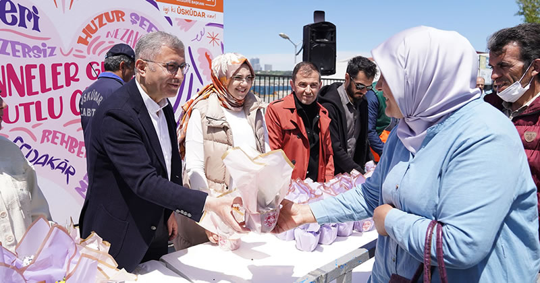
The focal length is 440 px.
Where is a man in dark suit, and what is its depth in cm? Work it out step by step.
Location: (142, 161)
Edges: (133, 268), (152, 34)
Apparent size = √((152 − 133)² + (268 − 34)²) = 235 px
Physical size ≈ 74.1 cm
Distance from the camera = focal length × physical size ÷ apparent size = 440 × 74.1 ÷ 235 = 138.7 cm
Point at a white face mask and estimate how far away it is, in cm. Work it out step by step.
Location: (515, 89)
Edges: (503, 100), (533, 62)
Apparent size = √((533 − 503)² + (100 − 62)²) = 48 px
Physical size ≈ 18.1 cm
Distance from the camera = focal length × physical size ÷ apparent size = 440 × 18.1 ÷ 48 = 165.9 cm
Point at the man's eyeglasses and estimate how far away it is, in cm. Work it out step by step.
Location: (173, 67)
Edges: (142, 59), (188, 69)
Apparent size = √((188 − 142)² + (69 − 59)²) = 47 px
Physical size ≈ 15.8 cm
Distance from the camera = focal length × physical size ÷ apparent size = 440 × 15.8 ÷ 47 = 147.9 cm
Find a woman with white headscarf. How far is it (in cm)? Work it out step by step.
Location: (218, 134)
Edges: (185, 247), (241, 54)
Apparent size = √((241 − 185)² + (247 − 54)²) = 201 px
Physical size ≈ 85.7 cm
Distance from the camera = focal length × physical size ÷ apparent size = 440 × 85.7 ÷ 201 = 187.6 cm
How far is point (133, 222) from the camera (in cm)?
139.2
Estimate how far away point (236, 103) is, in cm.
194.9
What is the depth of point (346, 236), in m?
1.692
